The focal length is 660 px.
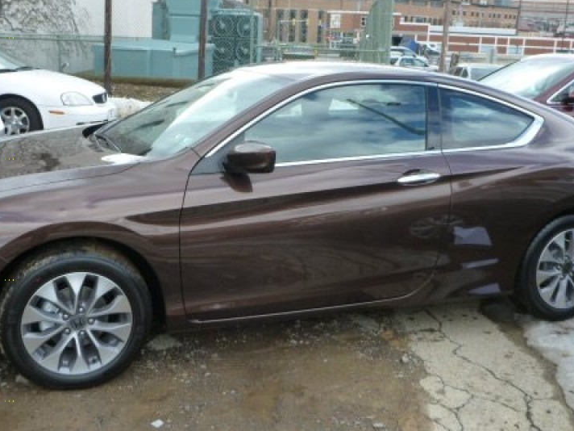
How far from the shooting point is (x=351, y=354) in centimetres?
355

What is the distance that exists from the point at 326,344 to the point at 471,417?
87 centimetres

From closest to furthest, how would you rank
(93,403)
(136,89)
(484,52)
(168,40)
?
(93,403), (136,89), (168,40), (484,52)

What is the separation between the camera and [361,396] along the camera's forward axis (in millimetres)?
3177

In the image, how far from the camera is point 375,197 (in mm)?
3391

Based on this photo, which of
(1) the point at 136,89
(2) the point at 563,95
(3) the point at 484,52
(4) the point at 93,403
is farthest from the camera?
(3) the point at 484,52

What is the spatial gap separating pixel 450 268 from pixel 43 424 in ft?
7.17

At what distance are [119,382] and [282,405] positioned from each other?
0.79m

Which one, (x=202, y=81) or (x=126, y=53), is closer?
(x=202, y=81)

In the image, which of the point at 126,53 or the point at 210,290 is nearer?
the point at 210,290

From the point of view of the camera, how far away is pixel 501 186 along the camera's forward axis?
3669 millimetres

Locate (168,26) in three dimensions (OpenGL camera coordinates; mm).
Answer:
(-3550, 5685, -19493)

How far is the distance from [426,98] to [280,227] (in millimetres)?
1173

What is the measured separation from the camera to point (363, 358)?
3523 millimetres

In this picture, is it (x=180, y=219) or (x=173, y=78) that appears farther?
(x=173, y=78)

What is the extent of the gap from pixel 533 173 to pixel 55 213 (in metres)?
2.56

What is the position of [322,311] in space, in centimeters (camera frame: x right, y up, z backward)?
(18, -49, -344)

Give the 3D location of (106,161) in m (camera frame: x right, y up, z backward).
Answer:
(-0.89, 0.26, -3.22)

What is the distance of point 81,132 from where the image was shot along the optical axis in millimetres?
4012

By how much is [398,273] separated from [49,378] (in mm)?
1806

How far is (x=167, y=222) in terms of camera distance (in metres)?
3.03

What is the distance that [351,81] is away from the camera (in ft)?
11.7

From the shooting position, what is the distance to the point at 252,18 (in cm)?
1257
